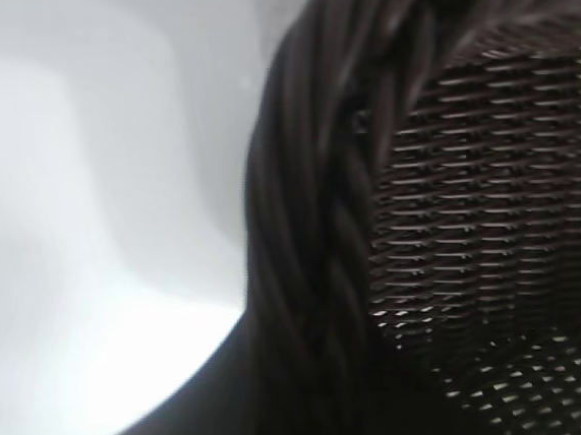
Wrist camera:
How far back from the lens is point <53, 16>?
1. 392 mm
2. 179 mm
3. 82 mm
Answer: 2
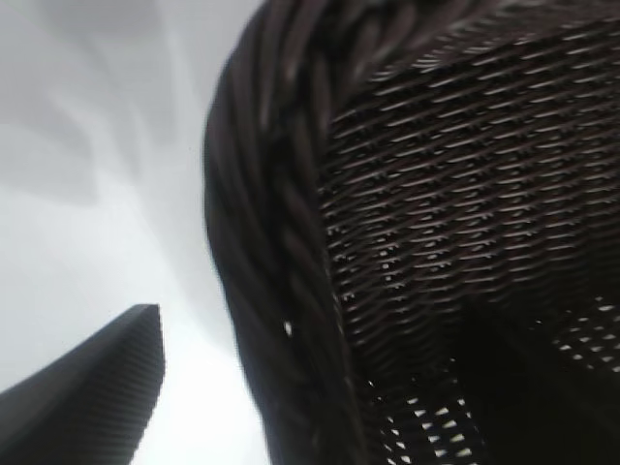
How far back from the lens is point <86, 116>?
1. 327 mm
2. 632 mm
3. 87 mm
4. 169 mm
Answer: 4
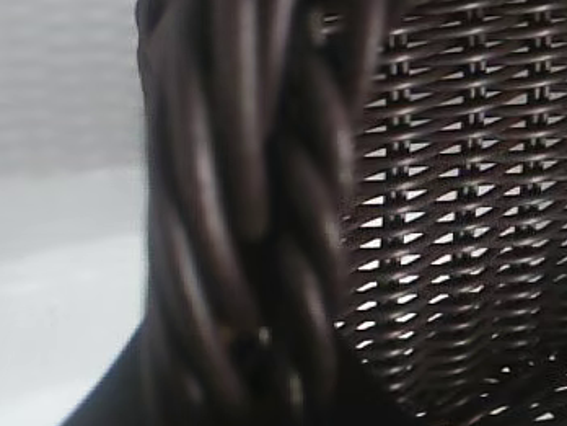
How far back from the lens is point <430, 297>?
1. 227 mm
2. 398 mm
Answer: 1
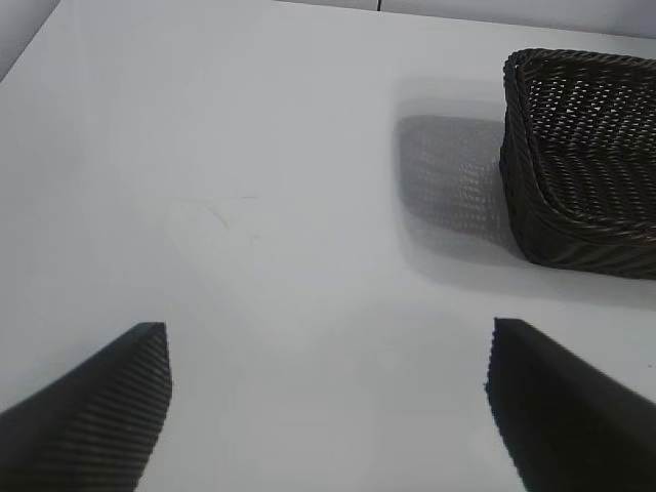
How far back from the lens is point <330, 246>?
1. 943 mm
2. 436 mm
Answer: 2
